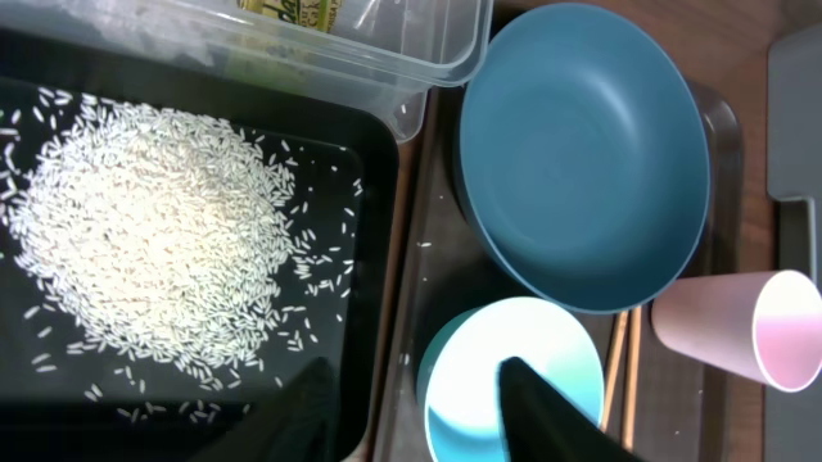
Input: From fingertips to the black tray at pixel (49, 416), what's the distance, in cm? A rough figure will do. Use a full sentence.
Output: The straight-line distance between the gripper tips and the black tray at pixel (49, 416) is 22 cm.
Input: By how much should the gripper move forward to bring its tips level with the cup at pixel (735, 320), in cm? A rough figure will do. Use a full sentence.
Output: The forward offset of the cup at pixel (735, 320) from the gripper's fingertips along the approach axis is 14 cm.
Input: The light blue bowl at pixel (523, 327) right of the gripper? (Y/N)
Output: Y
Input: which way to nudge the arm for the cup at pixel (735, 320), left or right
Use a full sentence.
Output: Compared with the jaws, the cup at pixel (735, 320) is off to the right.
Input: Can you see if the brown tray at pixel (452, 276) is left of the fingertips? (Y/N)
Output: N
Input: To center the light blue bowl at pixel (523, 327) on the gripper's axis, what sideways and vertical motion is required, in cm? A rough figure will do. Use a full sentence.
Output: The sideways and vertical offset from the gripper's axis to the light blue bowl at pixel (523, 327) is 7 cm right and 11 cm down.
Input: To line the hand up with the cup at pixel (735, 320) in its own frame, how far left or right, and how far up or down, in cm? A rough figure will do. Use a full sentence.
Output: Aligning the claw with the cup at pixel (735, 320) in the gripper's frame takes 21 cm right and 10 cm down.
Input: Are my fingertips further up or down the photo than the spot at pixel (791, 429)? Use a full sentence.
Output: The fingertips are further up in the photo.
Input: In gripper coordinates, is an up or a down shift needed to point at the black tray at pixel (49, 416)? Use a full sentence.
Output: To aim directly at the black tray at pixel (49, 416), the end effector must shift, in its own frame, down.
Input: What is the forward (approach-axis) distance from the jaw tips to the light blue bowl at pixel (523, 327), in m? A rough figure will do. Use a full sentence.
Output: Counting only the direction the gripper points, the light blue bowl at pixel (523, 327) is ahead of the jaw tips by 0.15 m.
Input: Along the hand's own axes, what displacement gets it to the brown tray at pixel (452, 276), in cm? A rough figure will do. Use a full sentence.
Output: Measured from the fingertips in gripper coordinates, the brown tray at pixel (452, 276) lies 3 cm right, 8 cm down and 17 cm forward.
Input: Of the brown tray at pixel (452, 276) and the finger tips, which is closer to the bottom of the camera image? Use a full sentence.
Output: The finger tips are closer to the bottom edge than the brown tray at pixel (452, 276).
